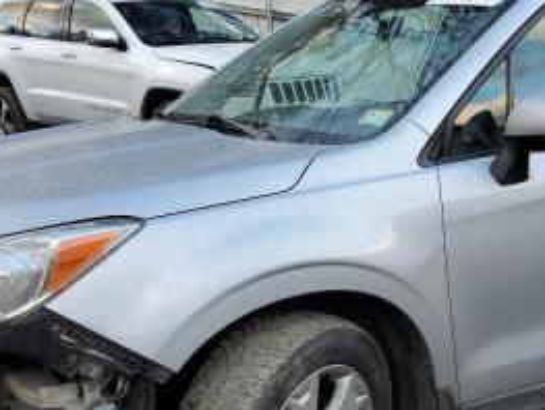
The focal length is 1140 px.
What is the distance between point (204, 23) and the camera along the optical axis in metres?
10.9

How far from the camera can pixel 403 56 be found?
152 inches

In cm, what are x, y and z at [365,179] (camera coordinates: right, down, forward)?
(28, -8, 338)

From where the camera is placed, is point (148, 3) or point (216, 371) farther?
point (148, 3)

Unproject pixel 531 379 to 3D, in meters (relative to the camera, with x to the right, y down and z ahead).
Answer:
(0.85, 0.58, 3.68)

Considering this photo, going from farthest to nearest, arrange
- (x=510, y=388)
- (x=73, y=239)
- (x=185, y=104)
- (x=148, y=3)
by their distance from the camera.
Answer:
(x=148, y=3), (x=185, y=104), (x=510, y=388), (x=73, y=239)

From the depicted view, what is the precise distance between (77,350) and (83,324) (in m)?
0.07

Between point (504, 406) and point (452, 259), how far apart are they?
1.86ft

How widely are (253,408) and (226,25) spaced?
27.0ft

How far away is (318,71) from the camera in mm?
4112

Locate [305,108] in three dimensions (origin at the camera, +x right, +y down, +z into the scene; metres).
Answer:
(0.11, -0.33, 3.89)

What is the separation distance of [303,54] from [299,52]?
5cm

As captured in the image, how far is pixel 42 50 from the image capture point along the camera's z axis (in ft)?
37.6

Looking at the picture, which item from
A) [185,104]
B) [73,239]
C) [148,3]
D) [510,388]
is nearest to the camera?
[73,239]

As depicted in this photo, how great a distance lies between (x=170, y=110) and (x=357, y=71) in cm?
89

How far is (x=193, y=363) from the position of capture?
10.5ft

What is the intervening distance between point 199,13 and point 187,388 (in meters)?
8.18

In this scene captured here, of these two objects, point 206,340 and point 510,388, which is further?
point 510,388

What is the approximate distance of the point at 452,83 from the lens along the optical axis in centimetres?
357

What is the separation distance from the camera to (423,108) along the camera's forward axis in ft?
11.6

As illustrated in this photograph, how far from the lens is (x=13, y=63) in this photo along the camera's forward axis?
1182 cm

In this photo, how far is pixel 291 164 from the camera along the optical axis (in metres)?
3.37

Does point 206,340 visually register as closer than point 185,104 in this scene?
Yes
